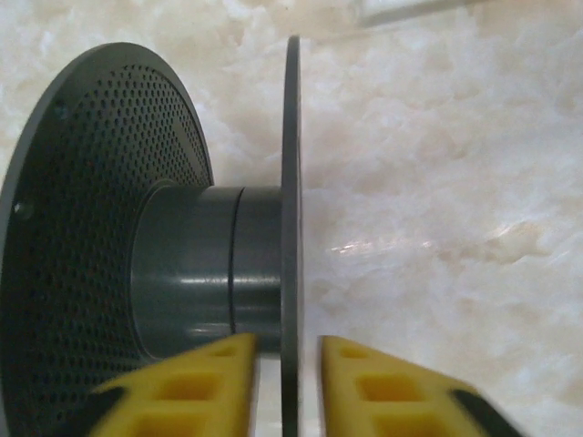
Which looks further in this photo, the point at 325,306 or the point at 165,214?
the point at 325,306

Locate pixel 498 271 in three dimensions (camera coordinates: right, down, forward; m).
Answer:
(0.157, 0.037, 0.262)

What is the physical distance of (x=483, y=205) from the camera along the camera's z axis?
0.264 m

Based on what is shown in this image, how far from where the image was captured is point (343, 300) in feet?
0.880

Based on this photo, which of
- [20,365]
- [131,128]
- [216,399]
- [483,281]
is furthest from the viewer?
[483,281]

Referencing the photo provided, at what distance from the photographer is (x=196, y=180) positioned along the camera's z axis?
19.5 cm

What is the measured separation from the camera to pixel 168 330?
0.447 feet

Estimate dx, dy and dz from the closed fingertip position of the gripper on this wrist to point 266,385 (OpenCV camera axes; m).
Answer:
(-0.015, 0.090, 0.176)

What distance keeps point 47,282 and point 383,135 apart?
0.778 ft

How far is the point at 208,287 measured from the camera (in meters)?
0.133

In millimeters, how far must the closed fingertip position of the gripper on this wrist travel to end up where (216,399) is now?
34

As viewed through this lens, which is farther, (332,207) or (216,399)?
(332,207)

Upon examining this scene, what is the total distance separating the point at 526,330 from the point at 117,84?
11.83 inches

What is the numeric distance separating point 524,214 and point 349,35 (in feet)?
0.616

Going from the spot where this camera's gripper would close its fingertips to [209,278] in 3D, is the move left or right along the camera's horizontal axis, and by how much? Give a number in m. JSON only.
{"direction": "left", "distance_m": 0.029}

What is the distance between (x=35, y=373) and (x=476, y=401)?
10.2cm

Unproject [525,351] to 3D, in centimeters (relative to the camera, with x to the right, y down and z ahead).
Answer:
(17.5, 9.6, 25.9)

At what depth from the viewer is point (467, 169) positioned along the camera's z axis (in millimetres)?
266

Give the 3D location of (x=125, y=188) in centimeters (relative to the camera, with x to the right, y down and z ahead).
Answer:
(-5.9, -1.2, 13.1)

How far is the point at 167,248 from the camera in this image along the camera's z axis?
0.137 metres

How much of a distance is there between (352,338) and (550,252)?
0.521 feet

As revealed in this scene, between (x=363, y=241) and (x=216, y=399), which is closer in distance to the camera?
(x=216, y=399)

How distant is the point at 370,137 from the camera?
0.887 ft

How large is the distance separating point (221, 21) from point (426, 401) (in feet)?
0.977

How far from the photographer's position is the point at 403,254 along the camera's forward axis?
0.875ft

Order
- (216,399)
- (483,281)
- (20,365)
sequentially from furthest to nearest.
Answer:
1. (483,281)
2. (20,365)
3. (216,399)

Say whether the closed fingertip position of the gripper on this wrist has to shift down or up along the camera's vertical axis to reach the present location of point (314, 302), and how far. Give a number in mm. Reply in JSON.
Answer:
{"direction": "down", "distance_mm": 27}
